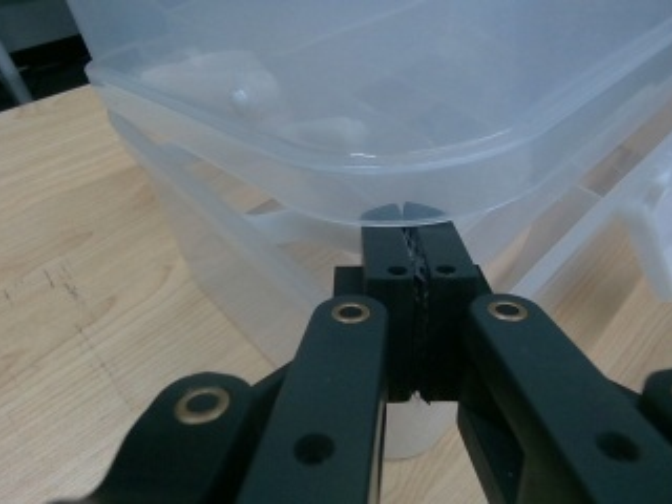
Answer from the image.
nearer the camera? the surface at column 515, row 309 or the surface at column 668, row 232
the surface at column 515, row 309
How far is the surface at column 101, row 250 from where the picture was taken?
11.0 inches
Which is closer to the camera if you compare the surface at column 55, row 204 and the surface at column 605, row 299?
the surface at column 605, row 299
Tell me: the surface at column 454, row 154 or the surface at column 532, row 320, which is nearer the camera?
the surface at column 532, row 320
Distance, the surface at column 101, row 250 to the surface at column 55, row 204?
2.4 inches
